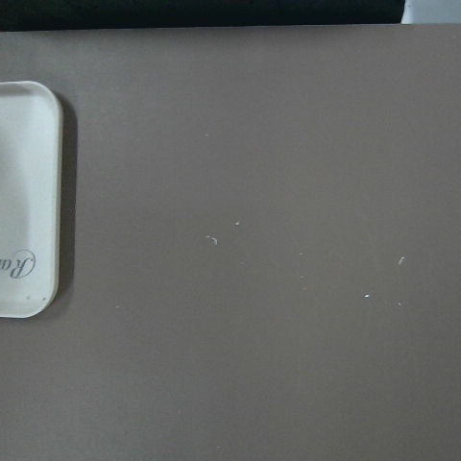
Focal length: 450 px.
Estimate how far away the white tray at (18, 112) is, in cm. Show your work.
Physical size ~ 22.7 cm
Opposite edges: (19, 82), (19, 317)
Size in pixels = 317 - 82 = 235 px
Depth = focal length * physical size / size in pixels = 450 * 22.7 / 235 = 43.5 cm
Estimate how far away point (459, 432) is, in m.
0.364
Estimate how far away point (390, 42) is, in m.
0.367
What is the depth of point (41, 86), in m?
0.423
